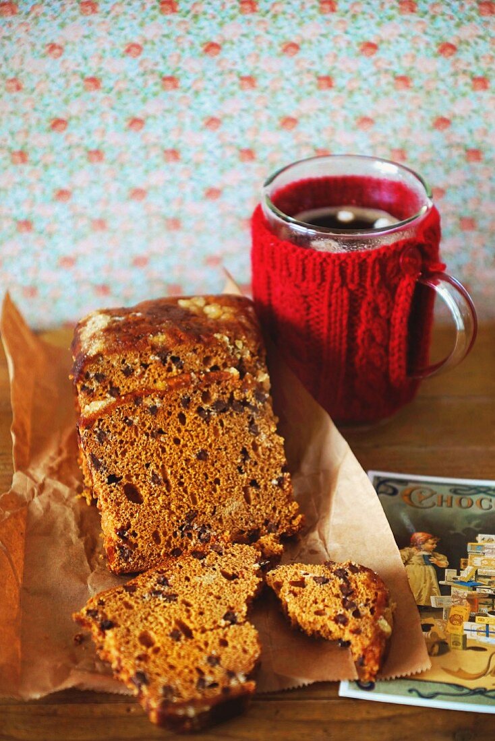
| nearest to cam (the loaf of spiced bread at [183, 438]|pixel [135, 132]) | The loaf of spiced bread at [183, 438]. |
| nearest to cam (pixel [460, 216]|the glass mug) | The glass mug. |
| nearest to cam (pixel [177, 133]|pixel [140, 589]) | Pixel [140, 589]. |
